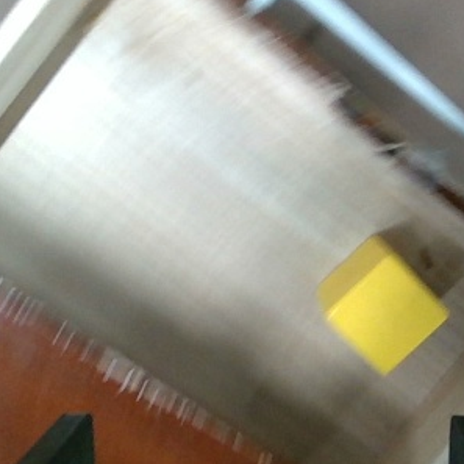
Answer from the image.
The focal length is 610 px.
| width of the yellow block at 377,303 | 60 millimetres |
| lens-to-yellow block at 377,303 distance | 318 millimetres |
